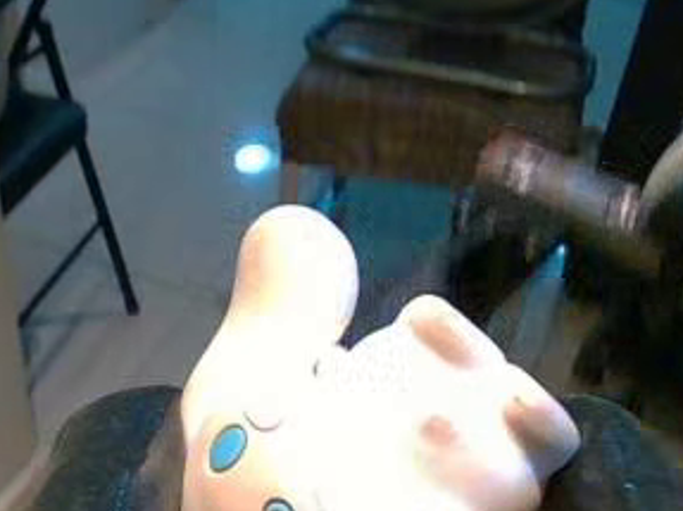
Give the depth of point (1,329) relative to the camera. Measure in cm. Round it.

96 centimetres

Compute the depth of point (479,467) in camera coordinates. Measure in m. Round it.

0.08 metres

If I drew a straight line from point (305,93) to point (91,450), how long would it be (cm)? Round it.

116 centimetres

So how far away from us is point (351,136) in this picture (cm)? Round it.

122 centimetres

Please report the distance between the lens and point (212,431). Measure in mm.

81 millimetres

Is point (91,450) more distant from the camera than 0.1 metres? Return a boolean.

False

